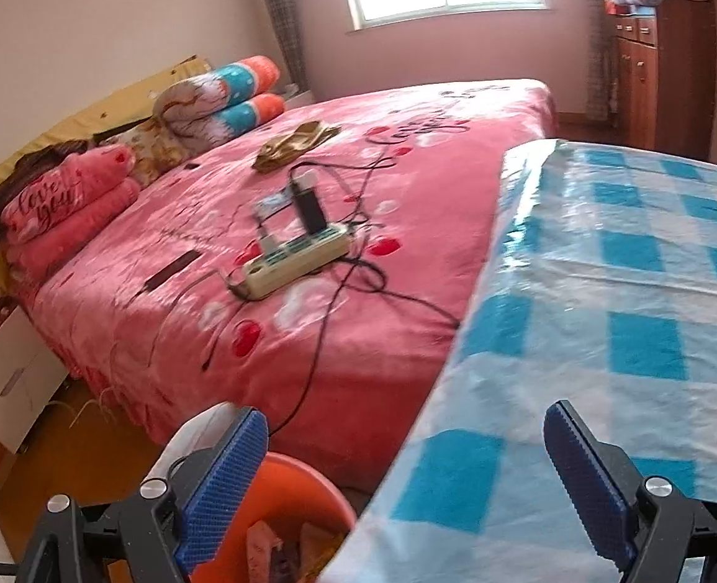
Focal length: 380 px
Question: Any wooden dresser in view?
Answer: Yes.

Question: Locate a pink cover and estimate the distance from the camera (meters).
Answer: <423, 179>, 0.70 metres

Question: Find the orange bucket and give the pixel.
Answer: <296, 490>

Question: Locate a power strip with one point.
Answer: <296, 259>

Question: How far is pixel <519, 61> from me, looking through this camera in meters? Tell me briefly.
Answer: In camera coordinates, pixel <519, 61> has a depth of 2.10 metres.

